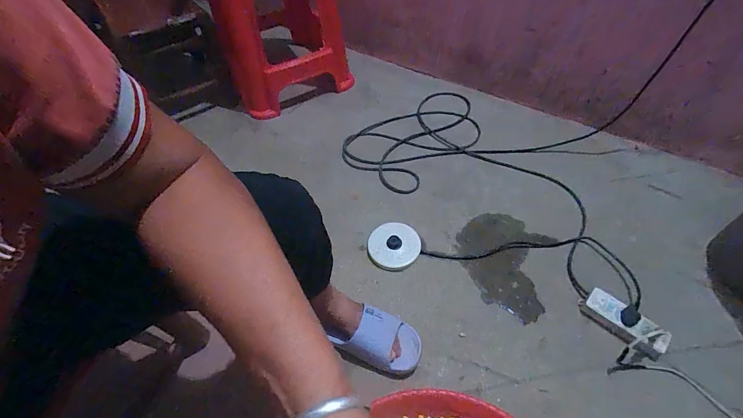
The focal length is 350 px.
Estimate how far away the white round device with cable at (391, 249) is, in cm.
83.9
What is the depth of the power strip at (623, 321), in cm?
70.3
